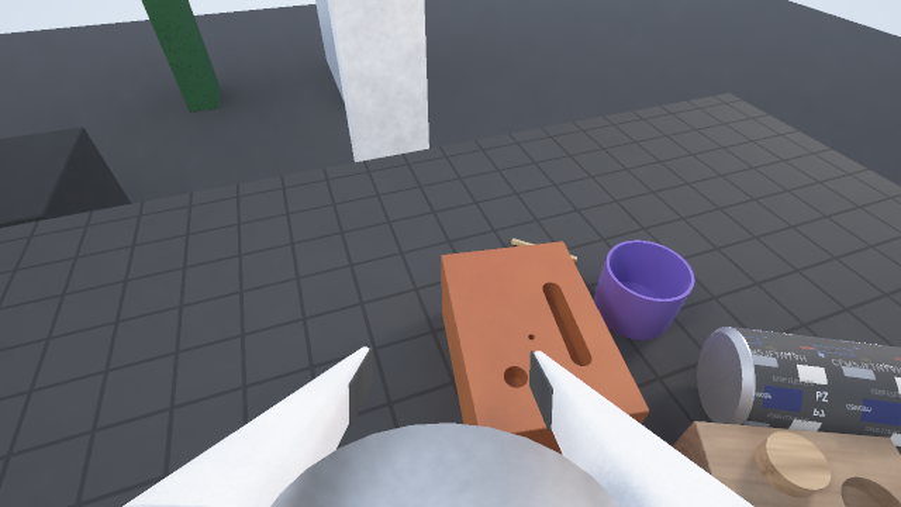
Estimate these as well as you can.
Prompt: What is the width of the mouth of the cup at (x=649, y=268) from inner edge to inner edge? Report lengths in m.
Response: 0.059

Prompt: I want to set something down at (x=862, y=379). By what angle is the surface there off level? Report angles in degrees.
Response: 18

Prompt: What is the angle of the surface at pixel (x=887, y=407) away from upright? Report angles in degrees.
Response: 48

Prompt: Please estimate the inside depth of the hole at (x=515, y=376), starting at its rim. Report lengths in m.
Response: 0.011

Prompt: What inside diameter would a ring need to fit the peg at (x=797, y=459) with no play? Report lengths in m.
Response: 0.029

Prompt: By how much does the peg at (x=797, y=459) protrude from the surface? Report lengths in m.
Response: 0.012

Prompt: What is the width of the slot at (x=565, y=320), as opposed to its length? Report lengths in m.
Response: 0.013

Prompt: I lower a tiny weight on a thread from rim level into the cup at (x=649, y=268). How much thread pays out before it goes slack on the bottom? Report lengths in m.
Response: 0.046

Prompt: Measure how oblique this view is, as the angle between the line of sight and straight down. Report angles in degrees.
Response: 46

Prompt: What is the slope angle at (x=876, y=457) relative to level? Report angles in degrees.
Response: 0

